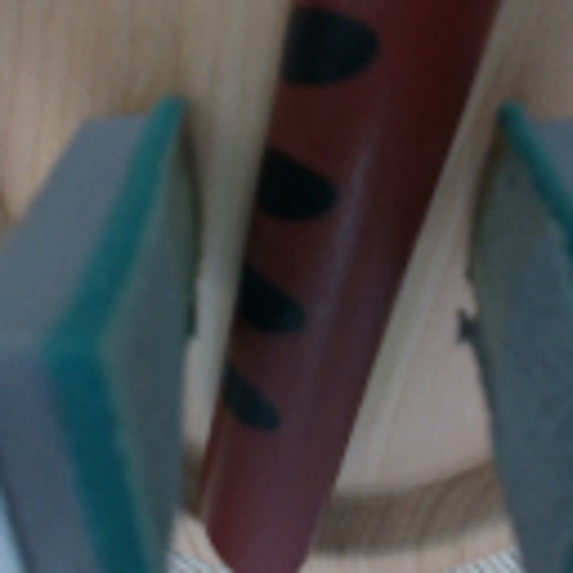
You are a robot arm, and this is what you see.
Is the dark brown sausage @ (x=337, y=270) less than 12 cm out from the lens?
yes
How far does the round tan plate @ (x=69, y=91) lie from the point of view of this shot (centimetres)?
6.9
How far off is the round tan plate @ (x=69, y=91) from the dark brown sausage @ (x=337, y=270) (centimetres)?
3.8
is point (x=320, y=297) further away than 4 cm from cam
yes
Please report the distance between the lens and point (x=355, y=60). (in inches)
2.0
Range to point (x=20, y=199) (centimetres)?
7.5
